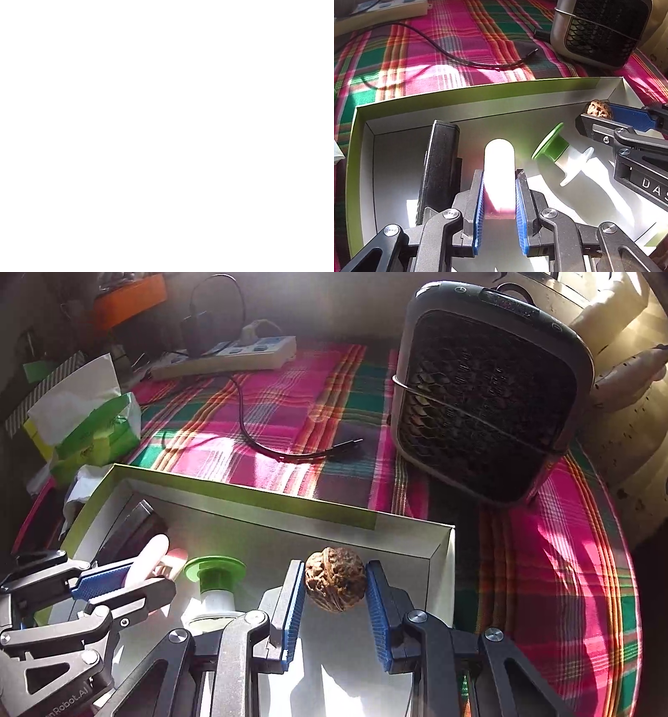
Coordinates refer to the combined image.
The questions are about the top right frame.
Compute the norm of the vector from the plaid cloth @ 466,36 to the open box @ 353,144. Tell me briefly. 0.19 m or so.
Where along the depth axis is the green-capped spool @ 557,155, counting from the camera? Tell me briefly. About 0.12 m.
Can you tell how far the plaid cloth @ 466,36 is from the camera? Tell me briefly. It's roughly 0.23 m from the lens.
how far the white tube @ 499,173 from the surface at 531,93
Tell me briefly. Looks like 0.07 m.
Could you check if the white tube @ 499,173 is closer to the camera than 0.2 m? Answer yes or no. yes
